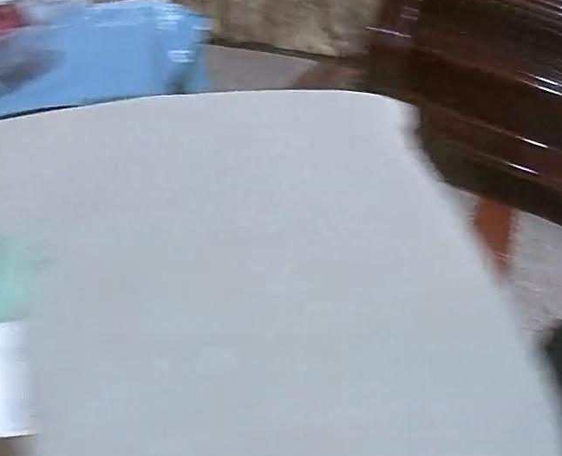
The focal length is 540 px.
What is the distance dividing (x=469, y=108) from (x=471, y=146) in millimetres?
104

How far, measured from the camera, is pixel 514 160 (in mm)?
1305

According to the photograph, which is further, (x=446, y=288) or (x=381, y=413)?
(x=446, y=288)

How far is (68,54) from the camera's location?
2.445ft

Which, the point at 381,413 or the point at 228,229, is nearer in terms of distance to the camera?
the point at 381,413

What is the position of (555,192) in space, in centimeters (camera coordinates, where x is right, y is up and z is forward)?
(72.5, 12.9, 128.9)

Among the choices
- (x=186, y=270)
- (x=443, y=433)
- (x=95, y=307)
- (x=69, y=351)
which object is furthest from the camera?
(x=186, y=270)

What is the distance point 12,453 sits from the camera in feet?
0.766

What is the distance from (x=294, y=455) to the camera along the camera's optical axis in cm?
24.5

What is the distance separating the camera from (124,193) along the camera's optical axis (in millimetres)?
426

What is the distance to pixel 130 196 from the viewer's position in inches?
16.60

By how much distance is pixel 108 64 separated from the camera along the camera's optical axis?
69.4cm

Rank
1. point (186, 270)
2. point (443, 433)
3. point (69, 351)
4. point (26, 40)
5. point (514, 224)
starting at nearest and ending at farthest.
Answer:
point (443, 433)
point (69, 351)
point (186, 270)
point (26, 40)
point (514, 224)

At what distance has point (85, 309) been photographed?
0.320 meters

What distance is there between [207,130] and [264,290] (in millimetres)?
231

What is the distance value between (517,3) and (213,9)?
131.7 centimetres

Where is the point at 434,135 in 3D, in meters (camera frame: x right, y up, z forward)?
(0.409, 0.259, 1.379)

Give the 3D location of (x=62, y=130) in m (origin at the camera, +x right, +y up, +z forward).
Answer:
(-0.222, 0.111, 0.523)

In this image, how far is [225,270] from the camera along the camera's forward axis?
0.353m

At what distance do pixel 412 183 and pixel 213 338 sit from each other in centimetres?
23.9

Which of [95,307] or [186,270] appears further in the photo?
[186,270]

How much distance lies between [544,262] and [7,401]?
1.255m

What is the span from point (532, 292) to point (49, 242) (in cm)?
104.7
